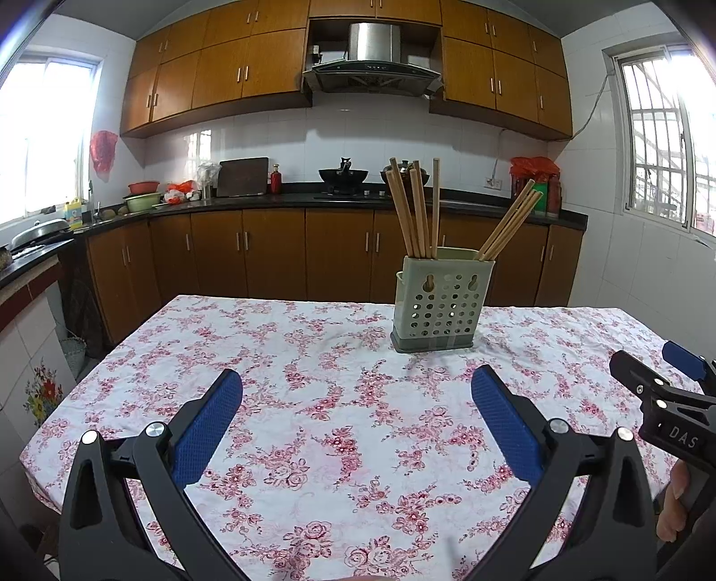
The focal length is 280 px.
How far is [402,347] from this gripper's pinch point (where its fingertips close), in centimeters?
27.8

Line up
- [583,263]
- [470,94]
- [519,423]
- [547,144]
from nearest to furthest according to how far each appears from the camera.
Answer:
[519,423] < [470,94] < [583,263] < [547,144]

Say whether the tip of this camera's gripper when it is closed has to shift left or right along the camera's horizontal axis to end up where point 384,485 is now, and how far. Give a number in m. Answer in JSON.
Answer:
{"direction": "right", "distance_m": 0.024}

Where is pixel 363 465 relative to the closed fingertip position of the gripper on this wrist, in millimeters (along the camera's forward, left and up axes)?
(86, -6, -125)

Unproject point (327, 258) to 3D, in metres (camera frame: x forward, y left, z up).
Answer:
(1.572, 0.171, 0.185)

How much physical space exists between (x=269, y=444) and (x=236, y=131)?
2.281 meters

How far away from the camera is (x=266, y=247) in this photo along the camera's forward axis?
1544 mm

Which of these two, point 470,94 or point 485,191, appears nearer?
point 470,94

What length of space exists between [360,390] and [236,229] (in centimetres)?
146.1

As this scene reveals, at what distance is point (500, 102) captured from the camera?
1.371 metres

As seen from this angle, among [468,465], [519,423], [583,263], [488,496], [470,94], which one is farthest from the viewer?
[583,263]

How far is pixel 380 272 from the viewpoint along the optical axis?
1.606 meters

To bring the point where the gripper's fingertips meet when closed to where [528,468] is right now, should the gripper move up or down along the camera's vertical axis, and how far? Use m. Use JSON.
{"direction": "down", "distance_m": 0.019}

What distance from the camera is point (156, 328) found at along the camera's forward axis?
0.399 m

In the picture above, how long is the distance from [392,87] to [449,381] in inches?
77.72

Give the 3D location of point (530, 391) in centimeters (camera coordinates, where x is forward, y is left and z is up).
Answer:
(30.0, -23.2, -13.6)

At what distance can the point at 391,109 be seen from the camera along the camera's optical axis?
1.745 meters

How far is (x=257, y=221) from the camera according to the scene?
4.868ft

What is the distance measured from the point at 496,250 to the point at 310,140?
1.907 meters

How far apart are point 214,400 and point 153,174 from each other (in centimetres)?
278.2

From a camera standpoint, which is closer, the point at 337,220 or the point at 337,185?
the point at 337,220

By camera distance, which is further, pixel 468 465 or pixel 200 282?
pixel 200 282

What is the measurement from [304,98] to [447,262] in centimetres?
179.2

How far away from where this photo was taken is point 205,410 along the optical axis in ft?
0.263

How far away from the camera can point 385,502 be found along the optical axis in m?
0.178

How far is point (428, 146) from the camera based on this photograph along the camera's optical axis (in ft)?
6.049

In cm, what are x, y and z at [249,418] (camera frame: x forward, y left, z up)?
(25.8, 11.6, -13.7)
